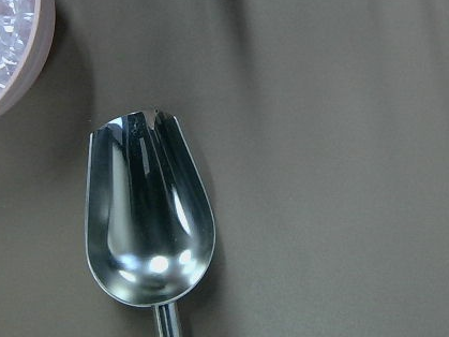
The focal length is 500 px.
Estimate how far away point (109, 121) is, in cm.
41.2
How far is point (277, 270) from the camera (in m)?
0.398
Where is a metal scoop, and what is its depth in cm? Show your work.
Location: (152, 218)
Opposite edges: (86, 236), (215, 236)
Apparent span = 215 - 86 = 129 px
Actual span ~ 9.8 cm
Depth = focal length * actual span / apparent span = 500 * 9.8 / 129 = 38.0 cm
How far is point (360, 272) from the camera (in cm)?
39.5
